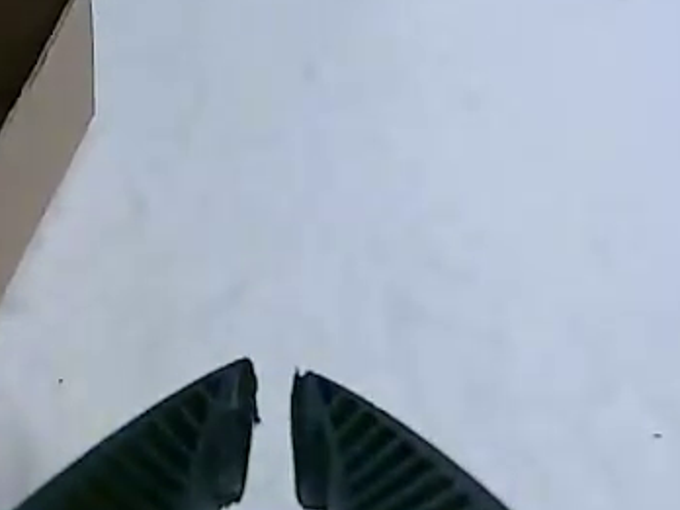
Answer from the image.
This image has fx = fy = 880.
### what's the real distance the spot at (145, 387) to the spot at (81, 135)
8.3 cm

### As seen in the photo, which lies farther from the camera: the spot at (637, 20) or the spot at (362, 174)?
The spot at (637, 20)

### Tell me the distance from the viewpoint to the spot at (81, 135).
25.5 cm

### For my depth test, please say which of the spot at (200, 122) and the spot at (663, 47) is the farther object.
The spot at (663, 47)

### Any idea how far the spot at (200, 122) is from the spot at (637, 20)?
19.1 cm

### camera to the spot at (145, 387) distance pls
21.4 cm

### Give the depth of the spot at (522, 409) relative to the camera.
23.2 cm

